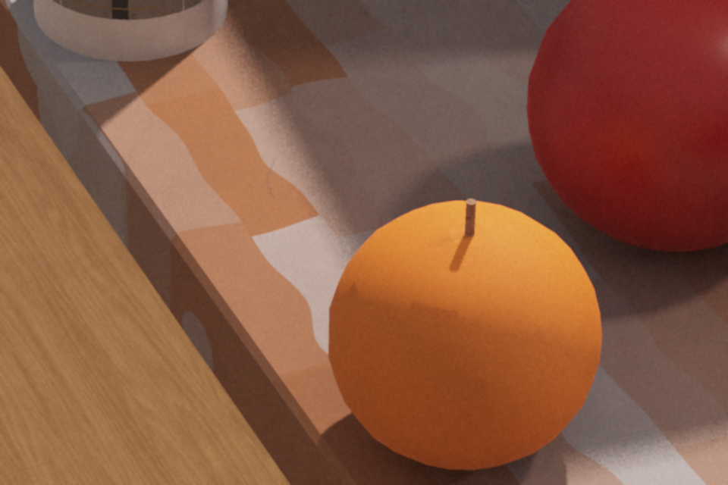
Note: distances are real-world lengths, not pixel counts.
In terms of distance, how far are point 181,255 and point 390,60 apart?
0.114 m

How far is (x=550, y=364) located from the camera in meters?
0.841

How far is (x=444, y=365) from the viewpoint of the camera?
32.90 inches

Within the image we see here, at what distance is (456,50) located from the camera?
1032mm

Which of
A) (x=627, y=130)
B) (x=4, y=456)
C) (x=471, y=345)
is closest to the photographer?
(x=471, y=345)

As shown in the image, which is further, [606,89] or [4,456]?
[4,456]

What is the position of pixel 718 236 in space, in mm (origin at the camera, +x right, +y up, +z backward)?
(97, 2, -928)

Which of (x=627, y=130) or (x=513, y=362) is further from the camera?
(x=627, y=130)

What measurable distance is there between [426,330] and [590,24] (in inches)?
4.92

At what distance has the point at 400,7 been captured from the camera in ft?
3.446

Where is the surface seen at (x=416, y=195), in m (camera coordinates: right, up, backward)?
(0.015, 0.013, -0.972)

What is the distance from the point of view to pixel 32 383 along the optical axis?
2221 mm

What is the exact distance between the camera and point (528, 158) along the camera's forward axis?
3.242 feet

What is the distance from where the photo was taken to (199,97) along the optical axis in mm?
1009

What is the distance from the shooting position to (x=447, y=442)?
846mm

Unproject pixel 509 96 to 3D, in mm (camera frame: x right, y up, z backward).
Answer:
(43, 44, -1013)

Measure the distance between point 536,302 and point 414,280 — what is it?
31mm

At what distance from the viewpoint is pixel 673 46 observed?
2.975ft

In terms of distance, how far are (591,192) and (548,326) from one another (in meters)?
0.089

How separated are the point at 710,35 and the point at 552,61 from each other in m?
0.045

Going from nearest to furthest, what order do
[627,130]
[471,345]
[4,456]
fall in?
[471,345], [627,130], [4,456]

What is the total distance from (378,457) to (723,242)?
0.123 m
